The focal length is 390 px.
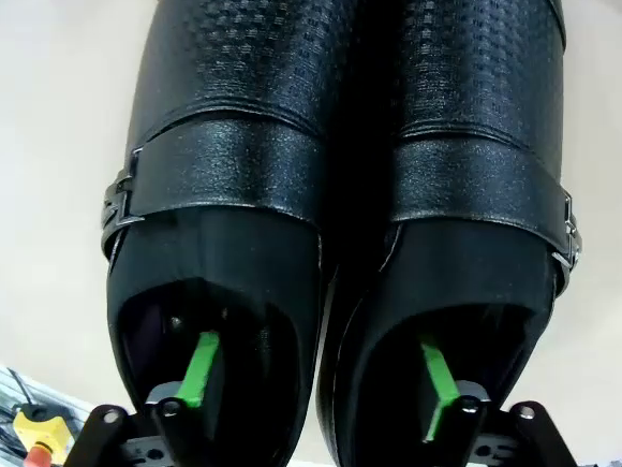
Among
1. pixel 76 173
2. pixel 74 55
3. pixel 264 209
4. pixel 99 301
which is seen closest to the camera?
pixel 264 209

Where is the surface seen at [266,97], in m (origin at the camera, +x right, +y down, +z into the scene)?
(-0.012, -0.036, 0.099)

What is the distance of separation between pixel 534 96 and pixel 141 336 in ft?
0.467

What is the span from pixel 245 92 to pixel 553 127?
3.93 inches

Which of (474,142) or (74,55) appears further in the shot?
(74,55)

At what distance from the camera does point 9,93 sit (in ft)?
0.501

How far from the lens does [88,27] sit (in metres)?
0.143

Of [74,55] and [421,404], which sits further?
[74,55]

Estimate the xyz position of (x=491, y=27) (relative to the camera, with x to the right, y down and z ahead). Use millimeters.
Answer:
(57, -65, 100)

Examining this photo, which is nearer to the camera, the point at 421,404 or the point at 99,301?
the point at 421,404

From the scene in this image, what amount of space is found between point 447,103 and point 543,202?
0.039 metres

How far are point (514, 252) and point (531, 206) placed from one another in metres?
0.014

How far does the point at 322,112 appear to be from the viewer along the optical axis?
0.105m

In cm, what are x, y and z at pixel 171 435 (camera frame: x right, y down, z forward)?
(-3.5, 5.0, 8.3)

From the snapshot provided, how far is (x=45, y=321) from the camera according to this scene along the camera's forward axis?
20.2 centimetres

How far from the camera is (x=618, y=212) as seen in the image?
0.163 m

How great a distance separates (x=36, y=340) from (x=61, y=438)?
31.2 centimetres

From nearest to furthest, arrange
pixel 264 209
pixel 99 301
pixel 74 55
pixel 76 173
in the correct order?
pixel 264 209
pixel 74 55
pixel 76 173
pixel 99 301

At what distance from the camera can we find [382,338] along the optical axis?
3.84 inches

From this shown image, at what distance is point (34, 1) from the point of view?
0.445 feet

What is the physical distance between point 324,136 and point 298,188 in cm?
1.8

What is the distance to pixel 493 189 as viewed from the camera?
0.093 metres

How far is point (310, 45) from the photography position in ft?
0.336
